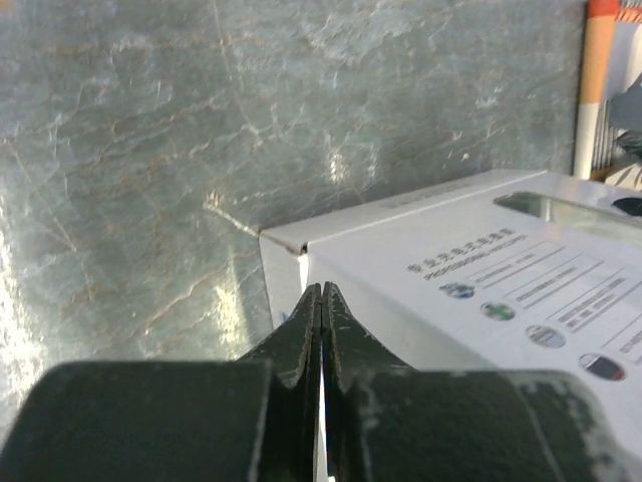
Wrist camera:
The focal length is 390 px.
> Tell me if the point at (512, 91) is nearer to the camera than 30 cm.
No
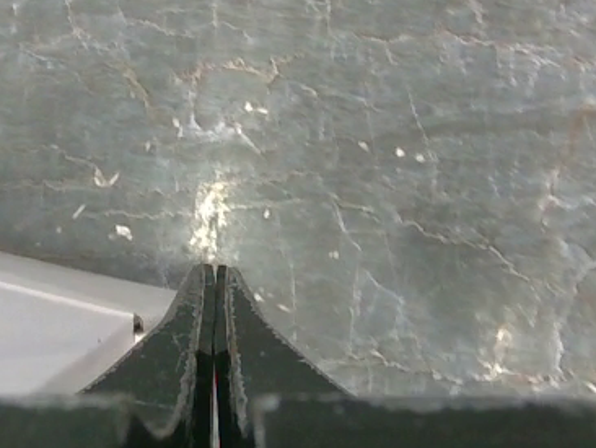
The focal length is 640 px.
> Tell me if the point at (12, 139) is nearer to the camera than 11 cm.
No
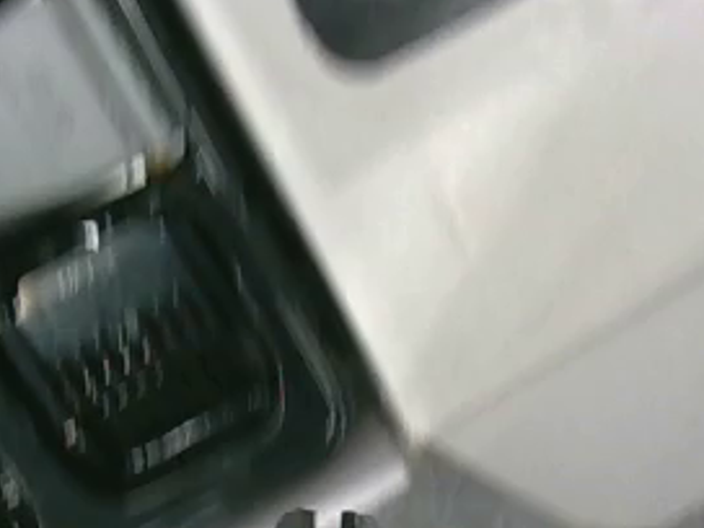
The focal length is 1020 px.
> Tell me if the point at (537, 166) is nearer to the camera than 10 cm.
No
